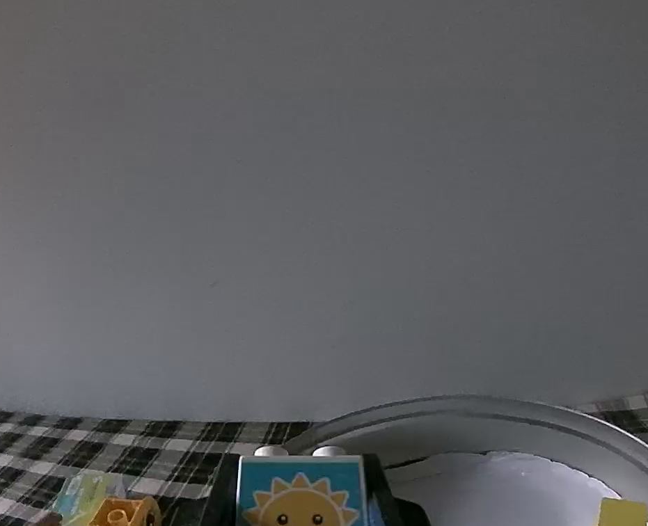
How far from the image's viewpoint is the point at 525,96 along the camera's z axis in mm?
331

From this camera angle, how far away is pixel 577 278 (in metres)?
0.353

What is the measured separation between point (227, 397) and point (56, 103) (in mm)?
374

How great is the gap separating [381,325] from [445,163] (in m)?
0.156

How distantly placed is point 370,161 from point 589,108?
0.707ft

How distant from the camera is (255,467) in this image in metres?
0.092

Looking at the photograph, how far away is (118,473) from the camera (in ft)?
1.080

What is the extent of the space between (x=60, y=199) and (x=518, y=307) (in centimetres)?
47.2

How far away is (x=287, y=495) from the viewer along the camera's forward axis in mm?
86

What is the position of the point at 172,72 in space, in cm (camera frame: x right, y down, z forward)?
(-13.5, -18.6, 36.1)

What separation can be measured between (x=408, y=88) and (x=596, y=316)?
0.271 meters

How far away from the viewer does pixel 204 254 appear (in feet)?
1.283

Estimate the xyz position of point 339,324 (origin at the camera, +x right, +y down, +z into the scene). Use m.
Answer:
(0.014, 0.055, 0.387)

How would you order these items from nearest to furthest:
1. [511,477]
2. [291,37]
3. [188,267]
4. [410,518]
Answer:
[410,518]
[511,477]
[291,37]
[188,267]

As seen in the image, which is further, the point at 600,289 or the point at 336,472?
the point at 600,289

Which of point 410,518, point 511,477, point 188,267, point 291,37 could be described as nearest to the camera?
point 410,518

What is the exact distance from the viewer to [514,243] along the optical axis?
35.6 cm

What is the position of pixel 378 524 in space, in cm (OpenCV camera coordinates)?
(1.2, 5.3, 7.7)

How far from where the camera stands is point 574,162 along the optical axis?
1.104 feet

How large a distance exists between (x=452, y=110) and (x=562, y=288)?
186 mm

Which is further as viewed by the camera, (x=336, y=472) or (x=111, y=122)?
(x=111, y=122)

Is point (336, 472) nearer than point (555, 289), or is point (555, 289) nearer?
point (336, 472)

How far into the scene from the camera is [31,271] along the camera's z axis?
0.422 metres
